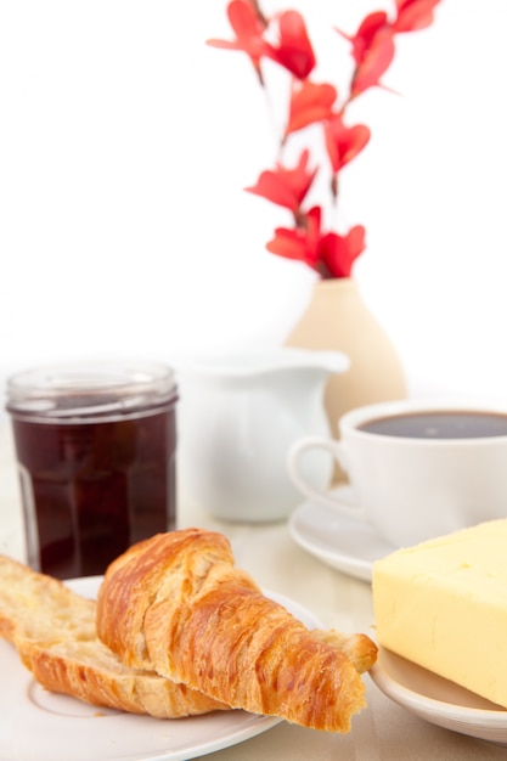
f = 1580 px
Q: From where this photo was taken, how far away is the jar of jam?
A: 80.1 cm
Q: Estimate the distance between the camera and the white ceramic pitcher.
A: 88.1 cm
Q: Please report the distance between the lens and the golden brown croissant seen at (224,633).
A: 62.0 cm
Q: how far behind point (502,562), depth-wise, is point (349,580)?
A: 16.1 cm
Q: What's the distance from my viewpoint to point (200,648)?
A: 62.0 cm
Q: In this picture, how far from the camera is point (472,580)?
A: 62.2 cm
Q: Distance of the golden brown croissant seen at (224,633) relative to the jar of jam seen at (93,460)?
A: 20.3 cm
